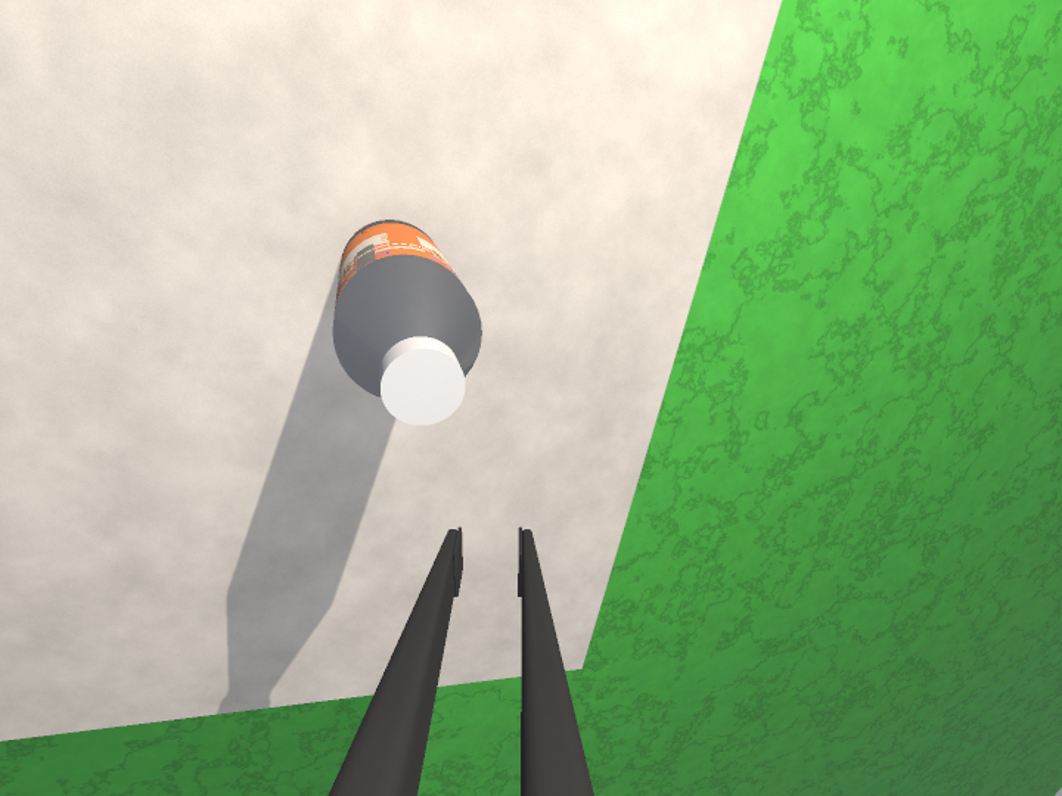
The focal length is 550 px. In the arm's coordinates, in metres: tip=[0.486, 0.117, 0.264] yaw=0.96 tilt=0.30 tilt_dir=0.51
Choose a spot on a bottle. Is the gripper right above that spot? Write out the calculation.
Bottle: pixel (407, 314)
Spot straight below the gripper: (420, 329)
Gap right in the picture ~ -0.016 m
Gap up in the picture ~ 0.058 m
Picture right, in the arm's axes = (cos(yaw), sin(yaw)) = (cos(0.96), sin(0.96)) = (0.574, 0.819)
Picture up, in the arm's axes = (-sin(yaw), cos(yaw)) = (-0.819, 0.574)
Move = gap right * picture right + gap up * picture up = -0.016 * (0.574, 0.819) + 0.058 * (-0.819, 0.574) = (-0.057, 0.020) m
Target = tip + move = (0.486, 0.117) + (-0.057, 0.020) = (0.429, 0.137) m
Distance to move = sqrt((-0.057)**2 + 0.020**2) = 0.060 m
Lined up (within 0.02 m)? 0.060 >= 0.02, so no
